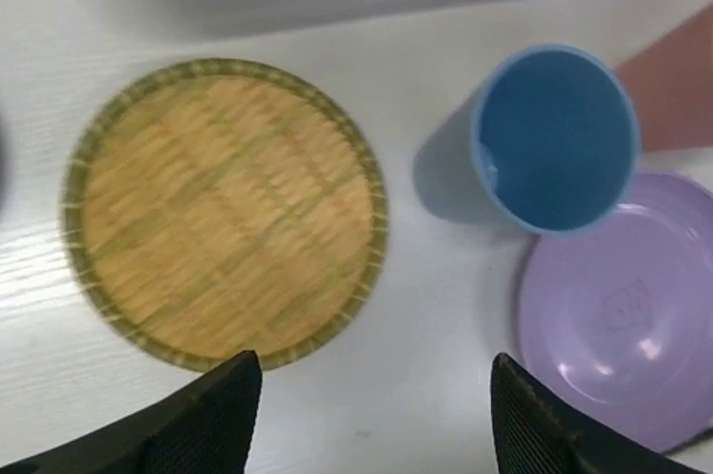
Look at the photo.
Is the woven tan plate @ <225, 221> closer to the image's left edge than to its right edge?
Yes.
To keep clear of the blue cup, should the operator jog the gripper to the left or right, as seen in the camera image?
Left.
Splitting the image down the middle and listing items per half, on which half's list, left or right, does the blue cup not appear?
Left.
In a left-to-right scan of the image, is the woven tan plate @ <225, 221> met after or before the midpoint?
Before.
